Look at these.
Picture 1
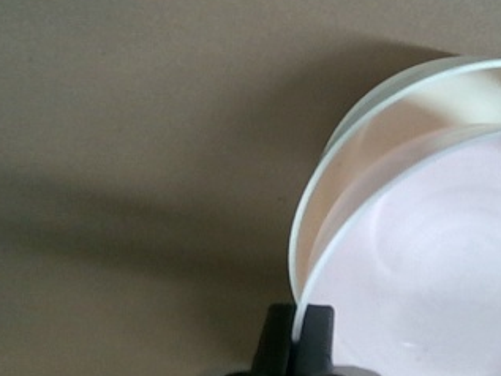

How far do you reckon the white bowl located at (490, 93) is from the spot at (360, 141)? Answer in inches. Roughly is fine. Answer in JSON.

{"value_in": 2}

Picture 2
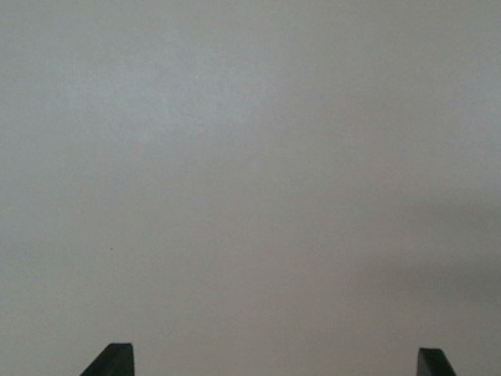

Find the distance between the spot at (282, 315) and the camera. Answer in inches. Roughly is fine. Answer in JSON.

{"value_in": 25}

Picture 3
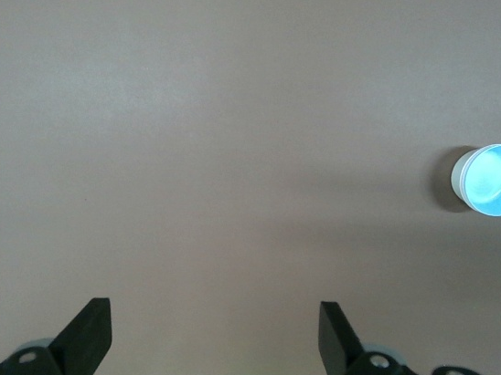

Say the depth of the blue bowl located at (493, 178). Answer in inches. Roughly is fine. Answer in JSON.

{"value_in": 25}

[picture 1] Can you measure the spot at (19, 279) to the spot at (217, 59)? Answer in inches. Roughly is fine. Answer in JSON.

{"value_in": 4}

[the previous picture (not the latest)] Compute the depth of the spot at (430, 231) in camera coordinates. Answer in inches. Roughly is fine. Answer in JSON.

{"value_in": 24}

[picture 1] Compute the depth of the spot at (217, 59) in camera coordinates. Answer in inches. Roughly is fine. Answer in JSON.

{"value_in": 8}

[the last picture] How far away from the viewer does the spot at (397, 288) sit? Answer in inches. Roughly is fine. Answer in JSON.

{"value_in": 26}

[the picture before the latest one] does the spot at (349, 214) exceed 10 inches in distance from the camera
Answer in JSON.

{"value": true}

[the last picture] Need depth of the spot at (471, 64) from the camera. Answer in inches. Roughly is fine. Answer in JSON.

{"value_in": 24}

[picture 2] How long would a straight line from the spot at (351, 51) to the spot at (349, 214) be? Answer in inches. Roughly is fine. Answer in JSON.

{"value_in": 8}

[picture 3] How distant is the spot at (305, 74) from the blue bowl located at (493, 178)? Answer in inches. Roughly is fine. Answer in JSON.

{"value_in": 15}

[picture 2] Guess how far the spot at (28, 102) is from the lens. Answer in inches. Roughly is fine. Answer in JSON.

{"value_in": 27}

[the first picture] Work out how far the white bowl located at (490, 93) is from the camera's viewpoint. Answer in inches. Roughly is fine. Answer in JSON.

{"value_in": 8}

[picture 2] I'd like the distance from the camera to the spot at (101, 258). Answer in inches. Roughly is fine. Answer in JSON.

{"value_in": 27}

